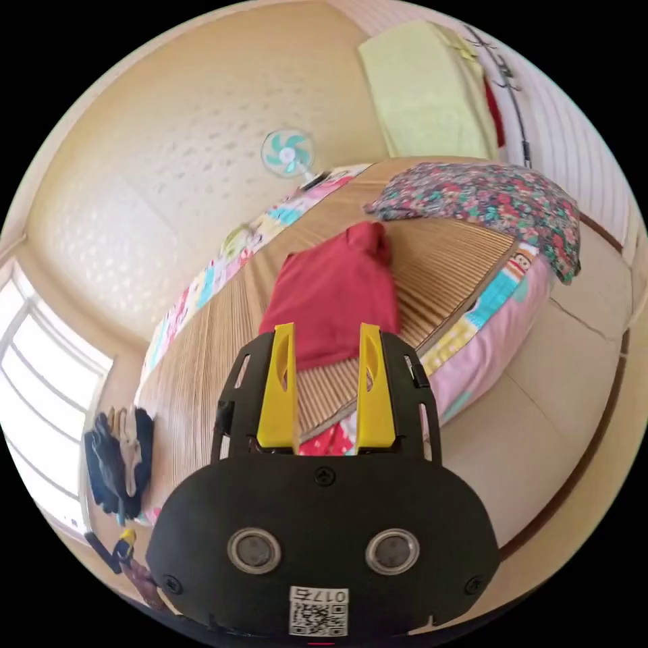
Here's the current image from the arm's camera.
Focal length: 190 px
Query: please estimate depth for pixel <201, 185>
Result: The depth is 119 cm.
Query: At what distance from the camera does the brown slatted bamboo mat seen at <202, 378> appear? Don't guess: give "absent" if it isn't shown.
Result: Depth: 57 cm.
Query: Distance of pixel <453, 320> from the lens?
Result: Somewhere near 27 cm.
